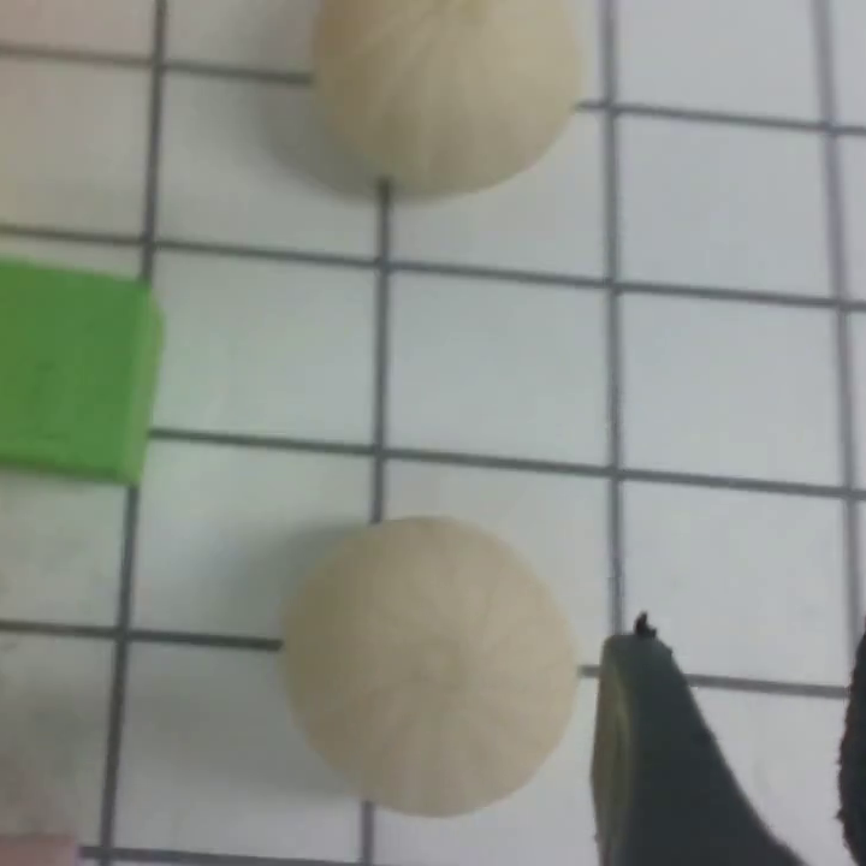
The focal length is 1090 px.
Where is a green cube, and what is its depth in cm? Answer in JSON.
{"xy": [35, 383], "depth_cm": 19.5}
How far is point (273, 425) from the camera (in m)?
0.229
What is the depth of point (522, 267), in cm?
23.8
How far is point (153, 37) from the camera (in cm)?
24.4
